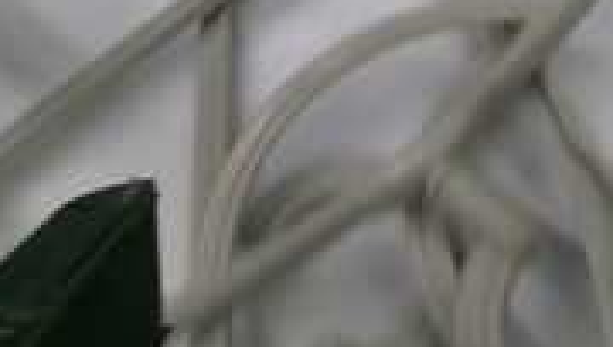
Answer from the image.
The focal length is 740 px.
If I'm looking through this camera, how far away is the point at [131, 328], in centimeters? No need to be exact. 9
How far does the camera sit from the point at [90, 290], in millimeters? 79
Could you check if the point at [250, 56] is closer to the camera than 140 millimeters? no
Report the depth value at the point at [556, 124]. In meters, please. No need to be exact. 0.21
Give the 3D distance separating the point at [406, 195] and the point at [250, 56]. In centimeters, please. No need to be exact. 7
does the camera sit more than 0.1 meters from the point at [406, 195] yes
